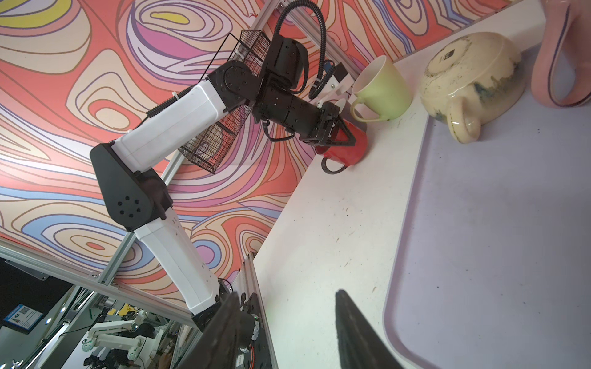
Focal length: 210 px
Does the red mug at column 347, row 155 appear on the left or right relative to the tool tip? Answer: right
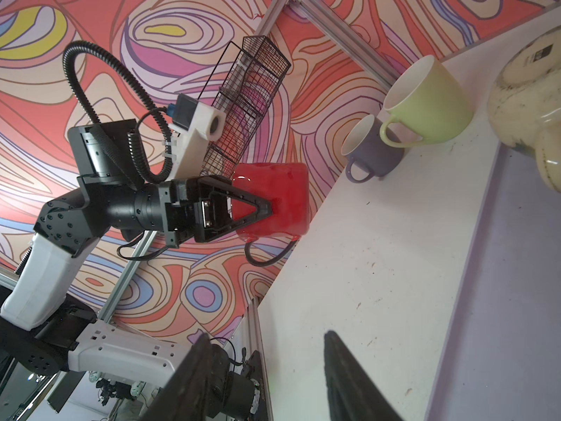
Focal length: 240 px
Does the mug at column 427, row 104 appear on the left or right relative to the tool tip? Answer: right
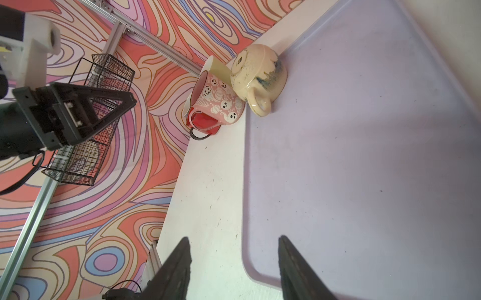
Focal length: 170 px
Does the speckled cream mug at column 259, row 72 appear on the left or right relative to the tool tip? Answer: right
